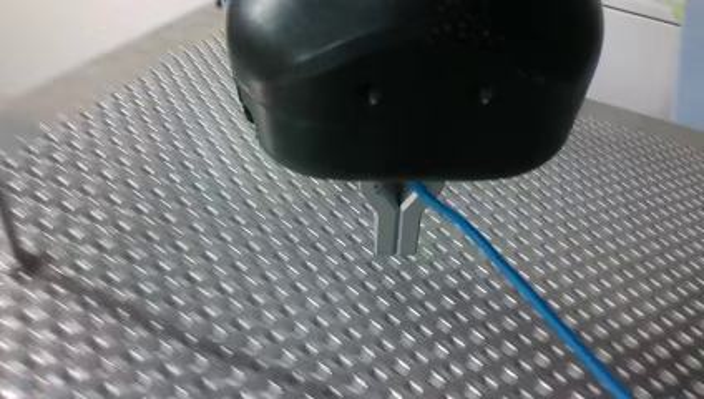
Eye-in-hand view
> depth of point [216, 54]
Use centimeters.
About 56 centimeters.
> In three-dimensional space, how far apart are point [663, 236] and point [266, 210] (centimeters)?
That's roughly 33 centimeters.
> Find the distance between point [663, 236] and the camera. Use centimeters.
Approximately 43 centimeters.
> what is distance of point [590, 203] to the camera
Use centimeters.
I'd estimate 45 centimeters.
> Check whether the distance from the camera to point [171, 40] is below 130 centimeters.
Yes.
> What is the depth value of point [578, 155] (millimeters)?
Approximately 521 millimeters.
